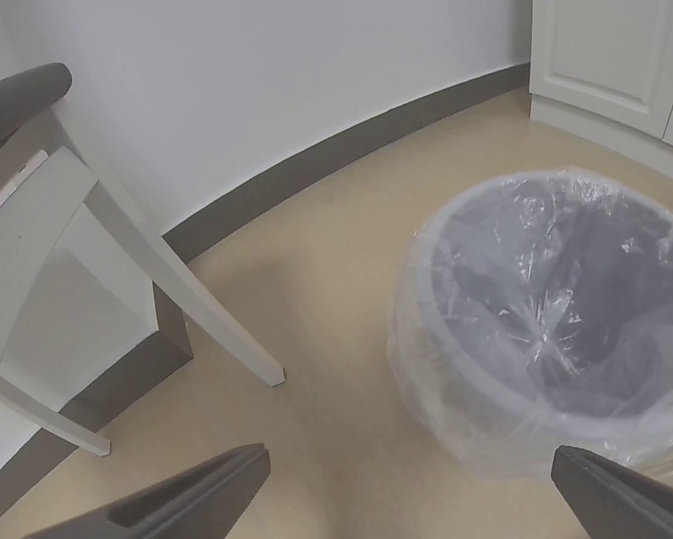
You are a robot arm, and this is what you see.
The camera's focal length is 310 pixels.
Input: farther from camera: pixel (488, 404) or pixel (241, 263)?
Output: Pixel (241, 263).
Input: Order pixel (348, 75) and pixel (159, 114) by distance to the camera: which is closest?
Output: Pixel (159, 114).
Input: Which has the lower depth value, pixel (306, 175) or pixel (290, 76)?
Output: Pixel (290, 76).
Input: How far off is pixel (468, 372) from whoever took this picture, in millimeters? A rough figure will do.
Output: 150 mm.
